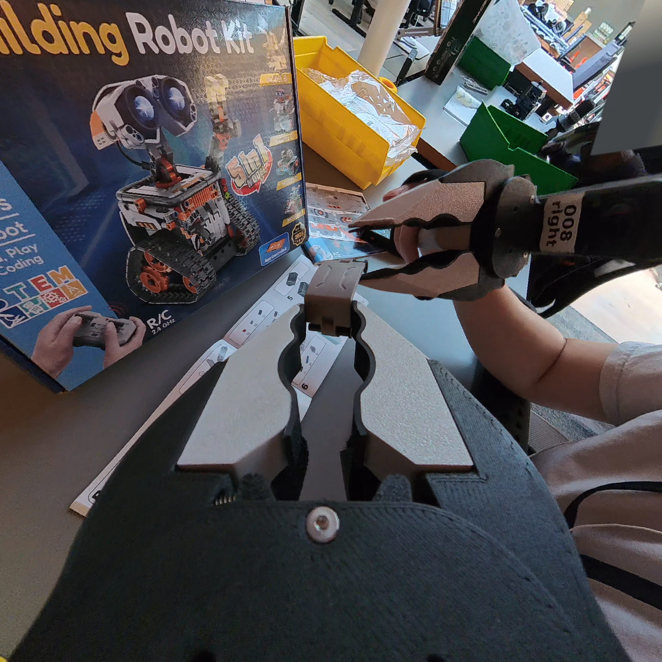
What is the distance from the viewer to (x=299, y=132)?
0.315m

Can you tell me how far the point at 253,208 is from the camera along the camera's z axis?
30.0 cm

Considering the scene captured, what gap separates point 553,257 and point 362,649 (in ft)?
4.336

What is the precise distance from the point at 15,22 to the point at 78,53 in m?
0.025

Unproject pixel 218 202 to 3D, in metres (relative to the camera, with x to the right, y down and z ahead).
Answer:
(-0.107, -0.123, 0.265)

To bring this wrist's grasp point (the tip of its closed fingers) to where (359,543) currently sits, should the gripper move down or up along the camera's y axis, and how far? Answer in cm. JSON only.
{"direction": "down", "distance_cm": 5.1}

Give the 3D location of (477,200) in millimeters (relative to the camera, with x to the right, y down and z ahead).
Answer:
(100, -90, 190)

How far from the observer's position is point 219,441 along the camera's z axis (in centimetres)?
6.9

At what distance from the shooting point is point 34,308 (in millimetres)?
187

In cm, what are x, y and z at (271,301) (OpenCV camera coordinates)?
(-7.7, -3.9, 36.3)

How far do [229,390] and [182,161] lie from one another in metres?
0.230

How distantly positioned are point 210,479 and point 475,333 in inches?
15.92

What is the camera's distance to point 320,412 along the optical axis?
0.324m

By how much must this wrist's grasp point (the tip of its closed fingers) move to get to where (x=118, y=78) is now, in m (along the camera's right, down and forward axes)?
(-0.136, -0.148, 0.025)

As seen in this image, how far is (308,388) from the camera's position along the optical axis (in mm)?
326

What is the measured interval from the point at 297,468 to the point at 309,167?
1.697 ft

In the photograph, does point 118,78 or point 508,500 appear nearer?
point 508,500

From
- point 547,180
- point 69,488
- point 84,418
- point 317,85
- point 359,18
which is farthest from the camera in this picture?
point 359,18

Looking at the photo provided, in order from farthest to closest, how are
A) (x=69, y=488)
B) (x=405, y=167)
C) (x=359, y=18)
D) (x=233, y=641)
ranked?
(x=359, y=18), (x=405, y=167), (x=69, y=488), (x=233, y=641)

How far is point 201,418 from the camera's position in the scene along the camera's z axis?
75 mm

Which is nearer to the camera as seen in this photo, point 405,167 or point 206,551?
point 206,551

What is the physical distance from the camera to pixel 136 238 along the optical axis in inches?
8.68

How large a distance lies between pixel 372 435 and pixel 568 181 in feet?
3.438

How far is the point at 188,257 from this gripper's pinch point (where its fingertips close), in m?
0.181

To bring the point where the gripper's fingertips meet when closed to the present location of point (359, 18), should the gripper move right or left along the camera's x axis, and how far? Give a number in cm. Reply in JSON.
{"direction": "right", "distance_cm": 34.3}

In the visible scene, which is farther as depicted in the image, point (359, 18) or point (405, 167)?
point (359, 18)

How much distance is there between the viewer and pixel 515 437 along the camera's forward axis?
15.48 inches
